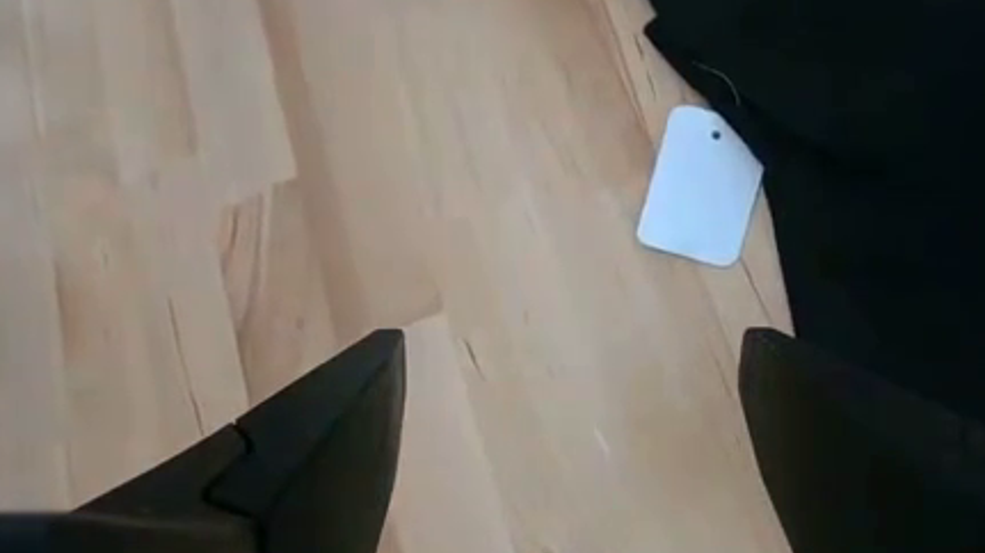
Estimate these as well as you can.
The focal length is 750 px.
- How far do the arm's fingertips sit from the white tag near x=707, y=170? I need it in metres.
- 0.164 m
